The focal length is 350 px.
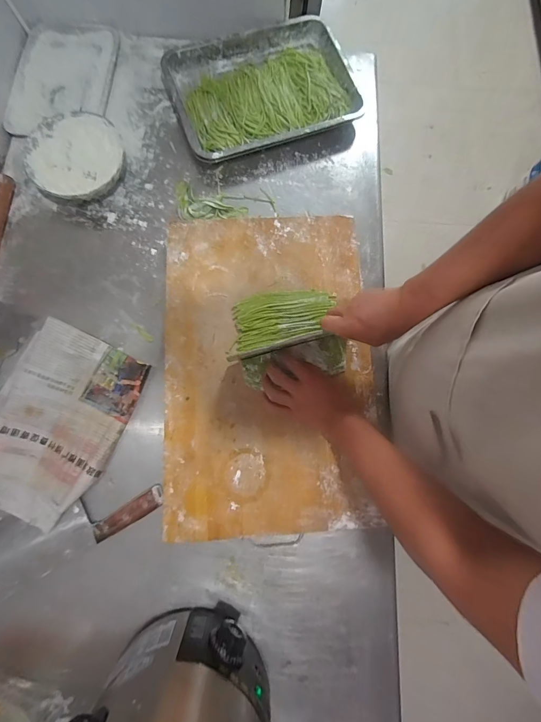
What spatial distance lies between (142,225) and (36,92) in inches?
15.68

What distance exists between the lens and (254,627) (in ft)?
1.957

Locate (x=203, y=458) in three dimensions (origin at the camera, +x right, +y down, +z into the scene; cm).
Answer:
(-11.5, 15.6, 60.4)

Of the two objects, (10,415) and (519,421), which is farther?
(10,415)

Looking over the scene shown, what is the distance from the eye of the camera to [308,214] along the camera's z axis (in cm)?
67.4

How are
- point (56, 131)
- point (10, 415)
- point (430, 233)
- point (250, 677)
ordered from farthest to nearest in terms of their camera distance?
point (430, 233) → point (56, 131) → point (10, 415) → point (250, 677)

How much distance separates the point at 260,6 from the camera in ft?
2.275

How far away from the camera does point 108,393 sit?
2.001ft

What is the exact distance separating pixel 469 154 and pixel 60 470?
2072 mm

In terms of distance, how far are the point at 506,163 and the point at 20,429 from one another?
2.145 metres

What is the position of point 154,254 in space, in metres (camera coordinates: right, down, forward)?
(-0.231, -0.215, 0.667)

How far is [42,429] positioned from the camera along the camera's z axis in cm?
59.7

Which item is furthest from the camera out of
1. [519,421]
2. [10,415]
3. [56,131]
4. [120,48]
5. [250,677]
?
[120,48]

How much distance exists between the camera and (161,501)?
60.3cm

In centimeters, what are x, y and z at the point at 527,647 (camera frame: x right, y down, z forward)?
(18.3, 20.1, 27.5)

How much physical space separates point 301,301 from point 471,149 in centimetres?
165.7

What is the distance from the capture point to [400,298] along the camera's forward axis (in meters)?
0.473

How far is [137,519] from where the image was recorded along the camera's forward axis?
593 mm

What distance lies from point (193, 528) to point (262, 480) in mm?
131

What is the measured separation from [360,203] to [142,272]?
46.6cm

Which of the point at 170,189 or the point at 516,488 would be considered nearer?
the point at 516,488

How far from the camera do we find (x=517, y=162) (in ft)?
5.274

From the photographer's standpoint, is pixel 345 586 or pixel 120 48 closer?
pixel 345 586
